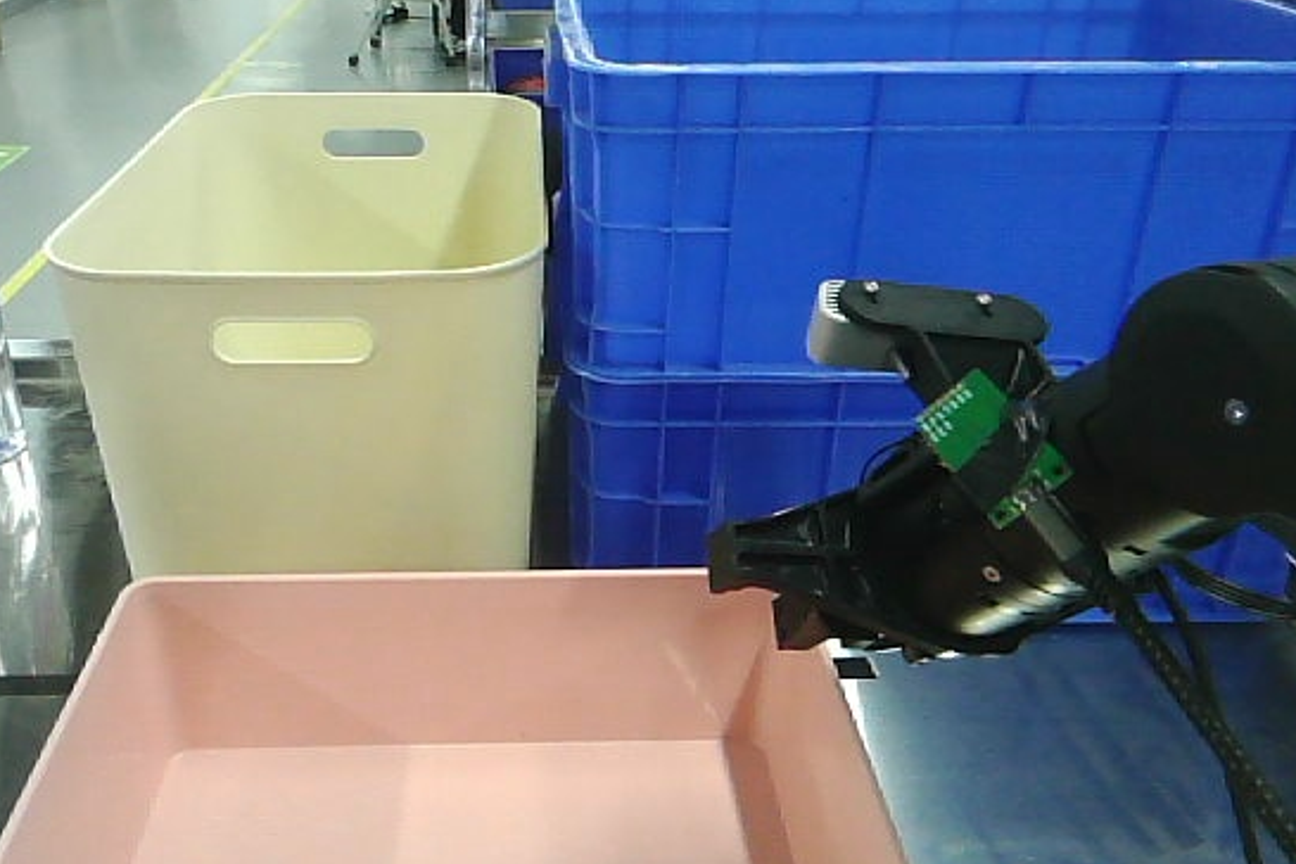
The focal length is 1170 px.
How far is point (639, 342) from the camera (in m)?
0.606
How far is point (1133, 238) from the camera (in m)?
0.581
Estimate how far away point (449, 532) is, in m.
0.628
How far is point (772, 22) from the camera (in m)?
0.822
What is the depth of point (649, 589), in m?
0.561
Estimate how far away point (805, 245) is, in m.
0.581
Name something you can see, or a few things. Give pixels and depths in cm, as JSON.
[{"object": "pink plastic bin", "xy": [454, 767], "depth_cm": 58.3}, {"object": "green circuit board", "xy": [972, 418], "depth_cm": 34.1}, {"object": "lower blue crate", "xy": [651, 461], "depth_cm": 63.8}, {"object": "large blue crate", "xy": [732, 145], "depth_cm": 55.8}, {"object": "cream plastic bin", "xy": [309, 338], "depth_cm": 94.6}]
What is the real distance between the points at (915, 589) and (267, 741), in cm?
35.4
